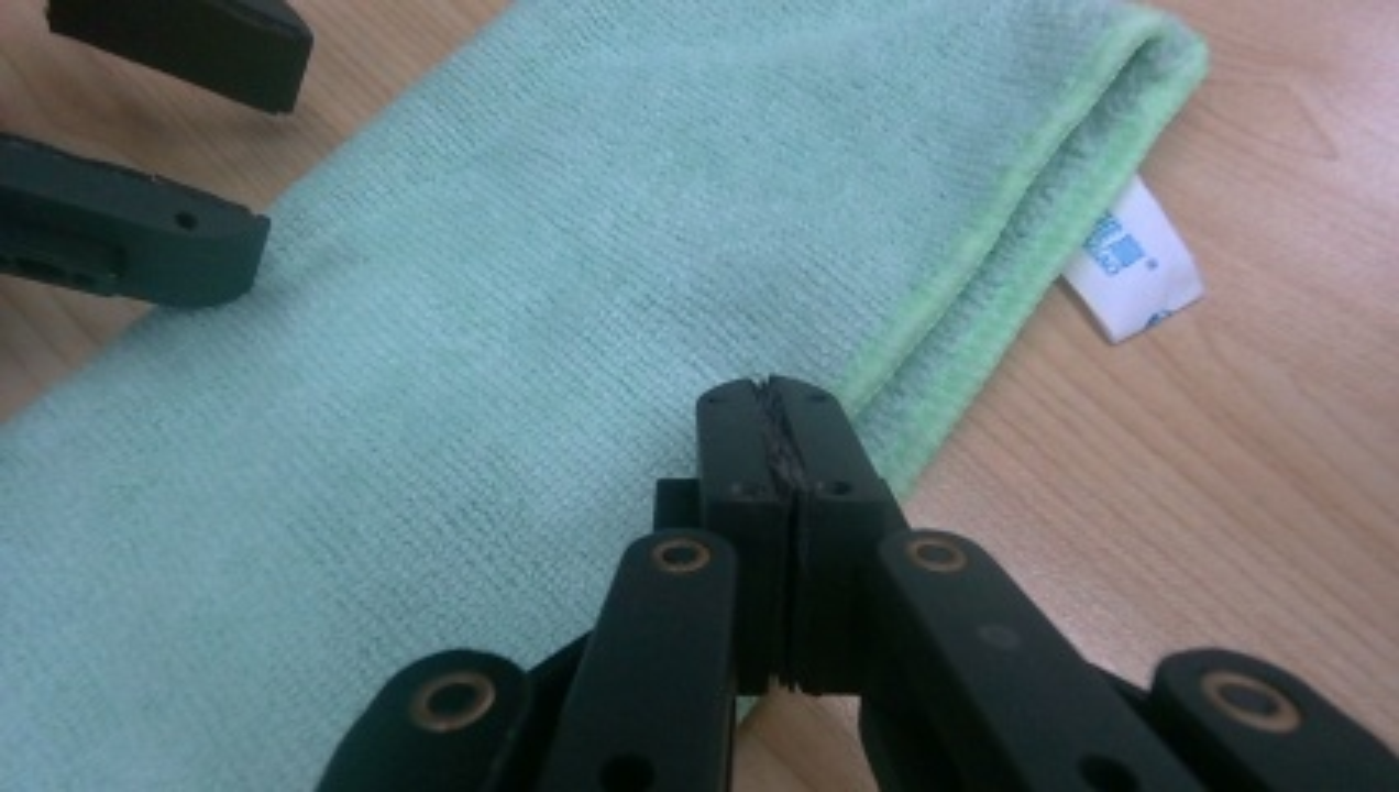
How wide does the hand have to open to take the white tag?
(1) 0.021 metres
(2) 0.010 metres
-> (1) 0.021 metres
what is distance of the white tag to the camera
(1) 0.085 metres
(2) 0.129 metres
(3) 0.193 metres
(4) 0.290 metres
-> (2) 0.129 metres
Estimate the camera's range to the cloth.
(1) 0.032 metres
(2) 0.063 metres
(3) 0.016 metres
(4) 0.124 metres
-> (4) 0.124 metres
